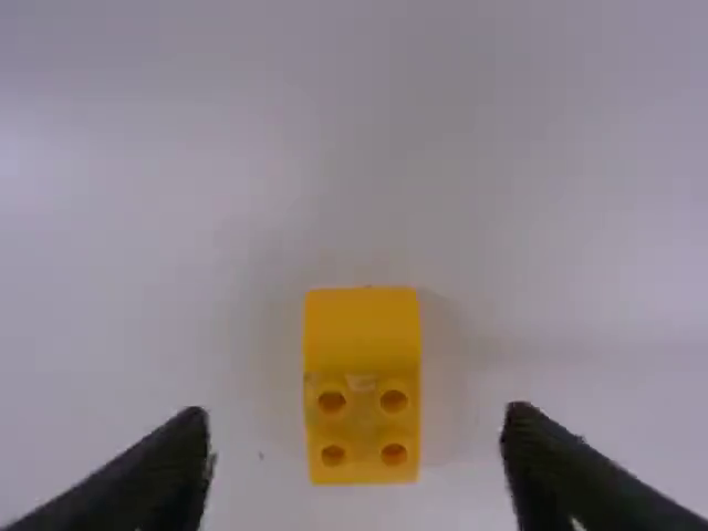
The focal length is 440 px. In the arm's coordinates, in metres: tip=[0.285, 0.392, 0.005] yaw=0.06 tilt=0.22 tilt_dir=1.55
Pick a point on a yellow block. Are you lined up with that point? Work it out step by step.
Yellow block: at (362, 332)
Going straight down, the gripper lands at: (357, 400)
Gap right in the picture: about 0.002 m
Gap up in the picture: about 0.017 m
Picture right, in the arm's axes = (cos(yaw), sin(yaw)) = (cos(0.06), sin(0.06)) = (0.998, 0.060)
Picture up, in the arm's axes = (-sin(yaw), cos(yaw)) = (-0.060, 0.998)
Move = gap right * picture right + gap up * picture up = 0.002 * (0.998, 0.060) + 0.017 * (-0.060, 0.998) = (0.001, 0.017) m
Goal = tip + move = (0.285, 0.392) + (0.001, 0.017) = (0.286, 0.409) m
Distance to move = sqrt(0.001^2 + 0.017^2) = 0.017 m
Lined up (within 0.02 m)? 0.017 < 0.02, so yes
